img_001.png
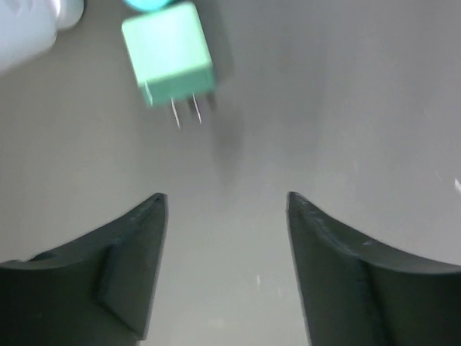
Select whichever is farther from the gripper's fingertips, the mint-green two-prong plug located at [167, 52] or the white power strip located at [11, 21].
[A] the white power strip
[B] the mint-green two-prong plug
[A] the white power strip
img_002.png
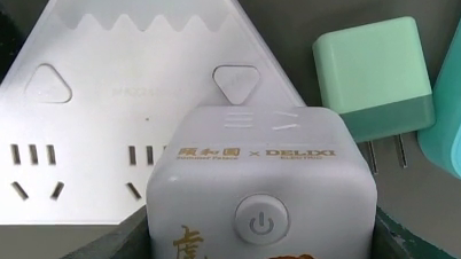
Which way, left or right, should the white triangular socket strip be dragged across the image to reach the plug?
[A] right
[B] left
[A] right
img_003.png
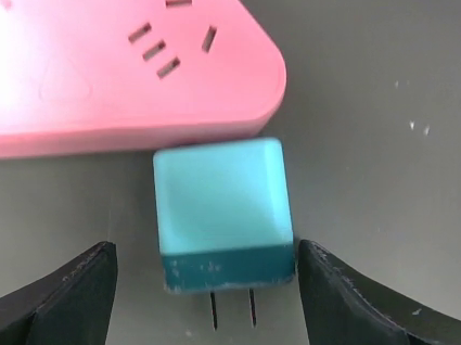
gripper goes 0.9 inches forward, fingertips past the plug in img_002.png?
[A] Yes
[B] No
[B] No
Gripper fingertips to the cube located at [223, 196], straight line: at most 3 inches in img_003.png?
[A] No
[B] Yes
[B] Yes
